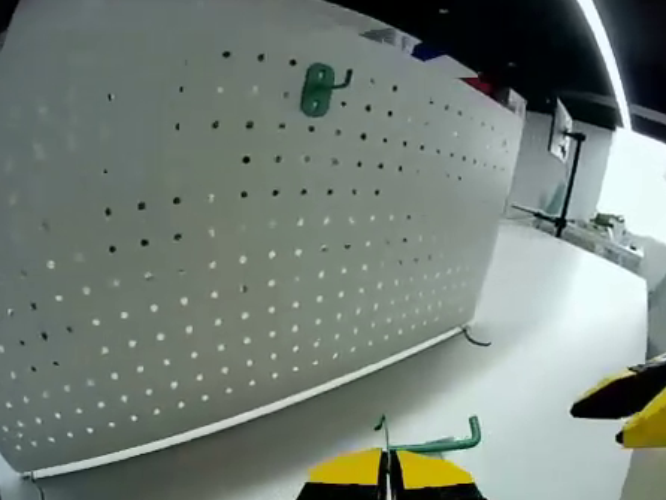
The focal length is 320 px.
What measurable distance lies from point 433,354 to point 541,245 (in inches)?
46.70

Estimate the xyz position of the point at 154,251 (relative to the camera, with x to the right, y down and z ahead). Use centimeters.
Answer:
(-13.0, -0.4, 20.4)

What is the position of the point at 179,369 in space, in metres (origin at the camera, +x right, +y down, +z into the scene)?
(-0.138, 0.097, 0.241)

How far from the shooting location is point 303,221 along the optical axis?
26.7 cm

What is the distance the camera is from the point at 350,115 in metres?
0.254

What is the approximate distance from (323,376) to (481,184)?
322mm

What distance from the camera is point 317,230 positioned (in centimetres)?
27.8

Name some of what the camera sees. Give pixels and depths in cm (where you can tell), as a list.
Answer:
- pegboard [205, 233]: 22.3 cm
- green hook [433, 447]

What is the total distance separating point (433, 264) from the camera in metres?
0.390

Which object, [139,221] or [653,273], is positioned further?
[653,273]

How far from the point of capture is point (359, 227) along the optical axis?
0.303 meters

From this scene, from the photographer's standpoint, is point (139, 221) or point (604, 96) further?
point (604, 96)

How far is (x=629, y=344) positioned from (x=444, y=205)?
0.629 m

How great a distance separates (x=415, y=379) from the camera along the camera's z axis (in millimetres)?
381

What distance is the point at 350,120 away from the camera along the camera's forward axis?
10.06 inches

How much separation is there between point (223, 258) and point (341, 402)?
8.54 inches

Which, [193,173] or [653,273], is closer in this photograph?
[193,173]

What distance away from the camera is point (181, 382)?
9.62 inches
